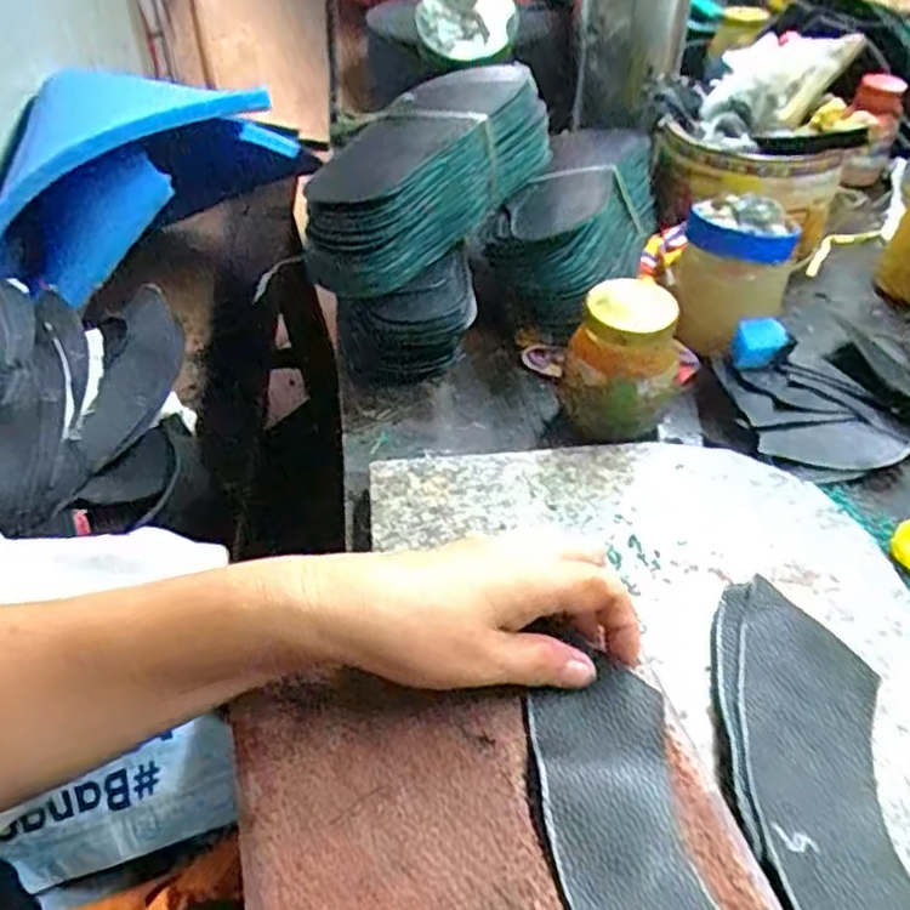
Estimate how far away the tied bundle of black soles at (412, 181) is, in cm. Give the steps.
Edge pixels: (309, 272), (534, 79)
Actual size ≈ 22.2 cm
Size in pixels = √((534 - 309)² + (272 - 79)²) = 296 px
Focal length ≈ 790 px
Depth = focal length × actual size / size in pixels = 790 × 22.2 / 296 = 59.2 cm
